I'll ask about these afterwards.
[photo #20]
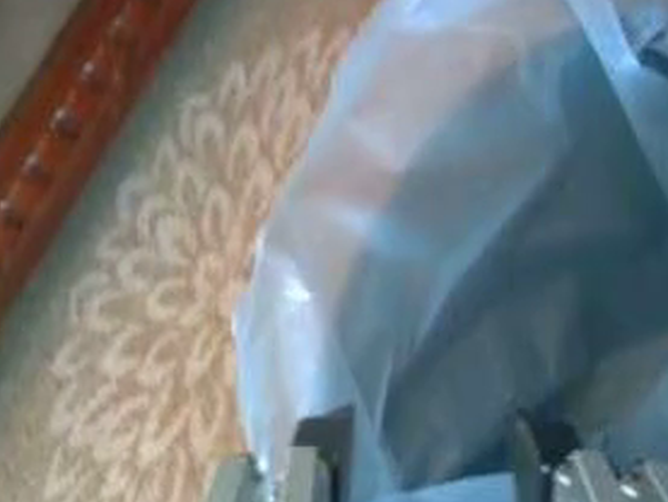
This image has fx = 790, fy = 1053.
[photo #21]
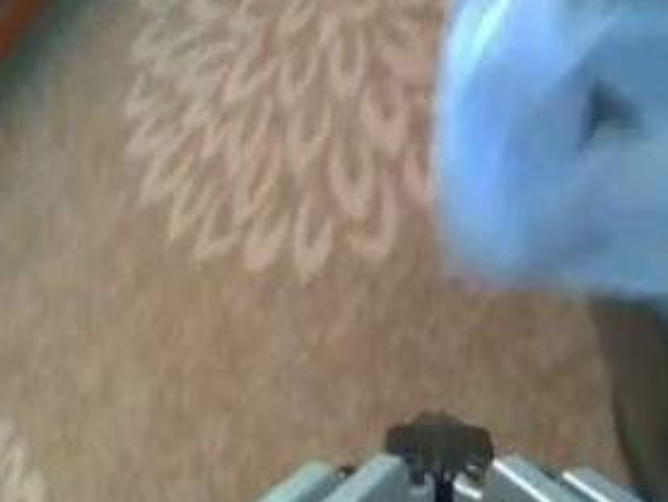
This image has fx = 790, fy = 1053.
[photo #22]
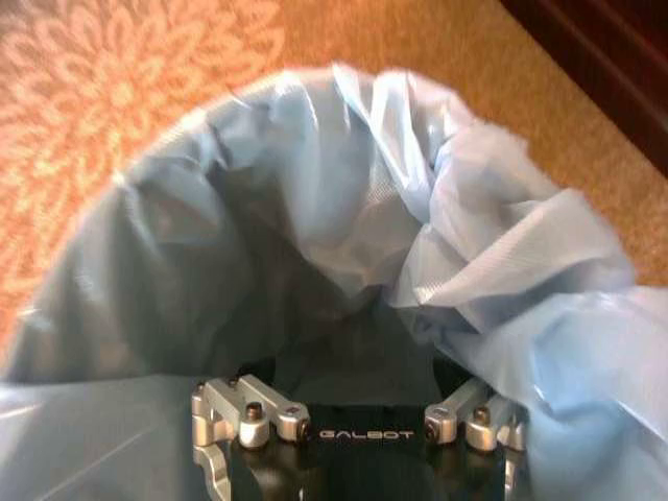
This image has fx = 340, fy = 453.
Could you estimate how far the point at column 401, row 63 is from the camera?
about 0.440 m

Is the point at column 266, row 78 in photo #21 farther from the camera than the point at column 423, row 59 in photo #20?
yes

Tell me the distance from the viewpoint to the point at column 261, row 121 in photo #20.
about 0.777 m

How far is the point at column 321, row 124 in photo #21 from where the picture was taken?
about 0.632 m

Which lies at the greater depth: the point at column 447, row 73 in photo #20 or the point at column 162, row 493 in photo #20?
the point at column 162, row 493 in photo #20

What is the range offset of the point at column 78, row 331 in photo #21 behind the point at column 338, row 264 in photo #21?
about 0.096 m

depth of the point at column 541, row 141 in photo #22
about 0.407 m

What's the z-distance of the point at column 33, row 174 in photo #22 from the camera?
about 0.430 m

